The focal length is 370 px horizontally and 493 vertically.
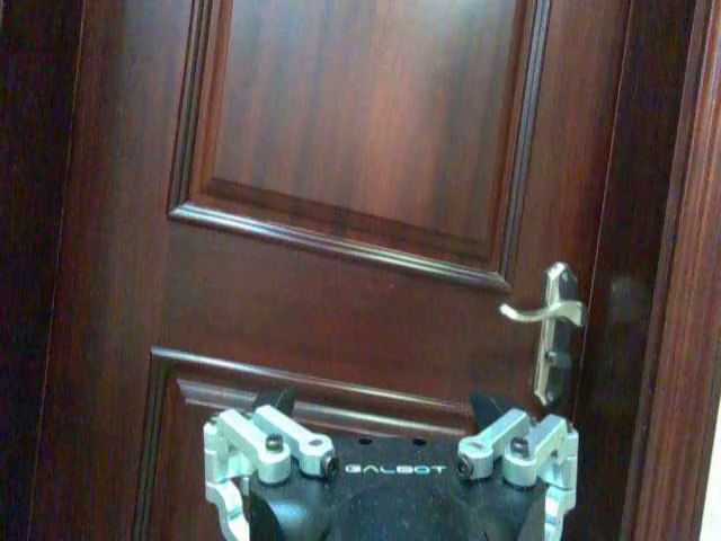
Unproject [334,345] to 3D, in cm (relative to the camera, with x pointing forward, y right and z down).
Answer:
(48.7, -4.1, 7.0)

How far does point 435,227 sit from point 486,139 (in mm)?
112

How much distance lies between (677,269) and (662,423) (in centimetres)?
12.8

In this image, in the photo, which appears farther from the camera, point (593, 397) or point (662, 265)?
point (593, 397)

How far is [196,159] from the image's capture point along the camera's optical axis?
1.471ft

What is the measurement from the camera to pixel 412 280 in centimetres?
49.3

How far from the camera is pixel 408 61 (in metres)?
0.473

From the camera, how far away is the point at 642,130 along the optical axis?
0.458 m

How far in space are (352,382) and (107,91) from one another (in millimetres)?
397

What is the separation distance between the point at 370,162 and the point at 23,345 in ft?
1.370

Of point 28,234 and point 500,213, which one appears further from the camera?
point 500,213

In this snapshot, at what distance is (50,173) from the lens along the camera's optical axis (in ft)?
1.315

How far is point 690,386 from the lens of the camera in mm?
401

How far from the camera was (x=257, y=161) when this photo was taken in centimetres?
45.8

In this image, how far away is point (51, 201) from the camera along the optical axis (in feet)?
1.336

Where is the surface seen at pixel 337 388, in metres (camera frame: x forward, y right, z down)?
(0.491, -0.036, 0.113)
